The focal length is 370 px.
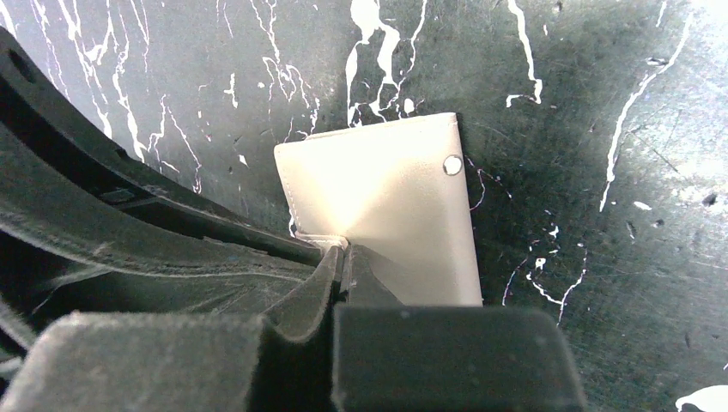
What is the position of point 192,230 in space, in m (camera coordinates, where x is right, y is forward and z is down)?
(-0.055, 0.118, 0.007)

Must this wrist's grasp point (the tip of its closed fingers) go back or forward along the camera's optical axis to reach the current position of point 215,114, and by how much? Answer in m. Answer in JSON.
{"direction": "forward", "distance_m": 0.040}

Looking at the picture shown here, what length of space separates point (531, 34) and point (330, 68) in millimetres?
73

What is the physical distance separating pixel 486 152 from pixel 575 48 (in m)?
0.039

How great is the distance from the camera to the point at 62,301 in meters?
0.090

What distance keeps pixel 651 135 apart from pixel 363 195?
9.1 centimetres

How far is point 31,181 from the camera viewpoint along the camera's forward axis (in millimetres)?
69

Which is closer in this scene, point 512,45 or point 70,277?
point 70,277

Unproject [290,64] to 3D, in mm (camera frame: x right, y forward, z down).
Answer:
(-31, 154, -60)

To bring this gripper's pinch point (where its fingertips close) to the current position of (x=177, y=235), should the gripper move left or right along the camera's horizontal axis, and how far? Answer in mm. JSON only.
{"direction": "left", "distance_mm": 44}

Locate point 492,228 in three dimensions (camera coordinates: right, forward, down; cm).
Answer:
(4.7, 13.7, 0.7)

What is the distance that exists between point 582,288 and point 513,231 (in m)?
0.030

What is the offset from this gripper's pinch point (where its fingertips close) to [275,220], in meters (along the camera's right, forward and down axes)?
(-0.040, 0.049, -0.012)

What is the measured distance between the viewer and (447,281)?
0.142 meters

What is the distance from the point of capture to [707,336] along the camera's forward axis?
0.374 feet

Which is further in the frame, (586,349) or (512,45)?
(586,349)

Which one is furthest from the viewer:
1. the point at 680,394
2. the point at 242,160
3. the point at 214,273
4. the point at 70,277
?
the point at 242,160

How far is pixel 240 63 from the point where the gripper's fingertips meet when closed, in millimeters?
98

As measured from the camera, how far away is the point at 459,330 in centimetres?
3.2

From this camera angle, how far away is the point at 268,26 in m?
0.152

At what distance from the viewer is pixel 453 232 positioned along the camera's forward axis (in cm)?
13.5

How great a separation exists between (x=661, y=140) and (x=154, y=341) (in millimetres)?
125

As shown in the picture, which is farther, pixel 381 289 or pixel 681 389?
pixel 681 389

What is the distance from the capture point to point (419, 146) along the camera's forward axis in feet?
0.420

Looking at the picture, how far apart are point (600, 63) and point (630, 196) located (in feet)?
0.131

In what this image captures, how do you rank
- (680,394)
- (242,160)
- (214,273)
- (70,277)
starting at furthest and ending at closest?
(242,160)
(680,394)
(214,273)
(70,277)

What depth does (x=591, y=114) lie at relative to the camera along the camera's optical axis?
10.7 centimetres
